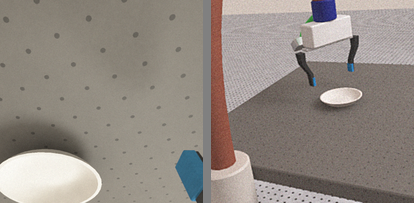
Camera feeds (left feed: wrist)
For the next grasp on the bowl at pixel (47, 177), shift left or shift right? left
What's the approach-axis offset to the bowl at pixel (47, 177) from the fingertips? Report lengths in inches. about 1.3 in
